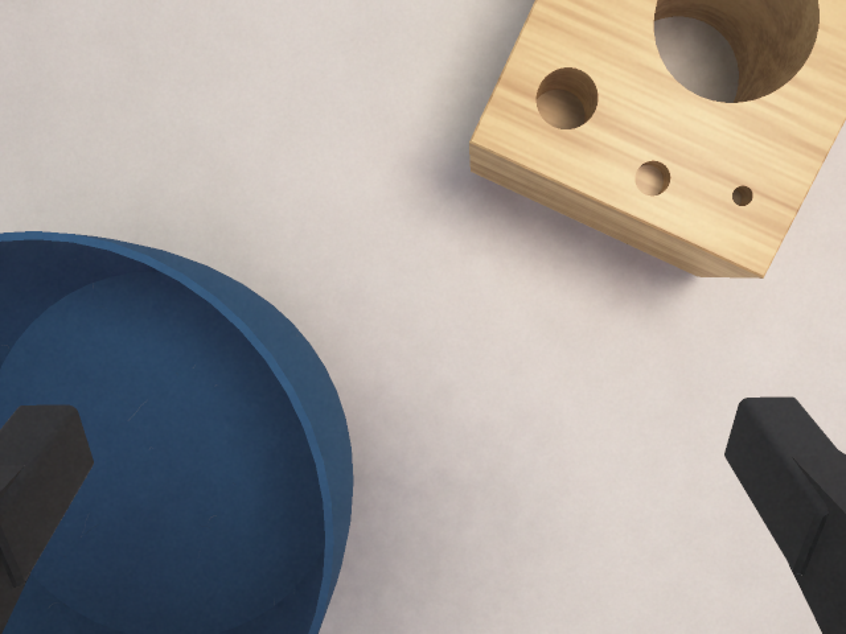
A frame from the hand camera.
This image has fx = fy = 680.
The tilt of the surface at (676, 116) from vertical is 90°.
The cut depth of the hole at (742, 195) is 0.7 cm.
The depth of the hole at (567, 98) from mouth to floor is 1.9 cm.
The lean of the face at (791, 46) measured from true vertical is 0°.
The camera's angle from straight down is 6°.
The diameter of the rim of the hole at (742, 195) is 0.5 cm.
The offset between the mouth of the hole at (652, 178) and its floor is 0.6 cm.
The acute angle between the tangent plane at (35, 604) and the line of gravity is 14°.
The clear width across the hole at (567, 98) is 1.4 cm.
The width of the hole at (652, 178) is 0.8 cm.
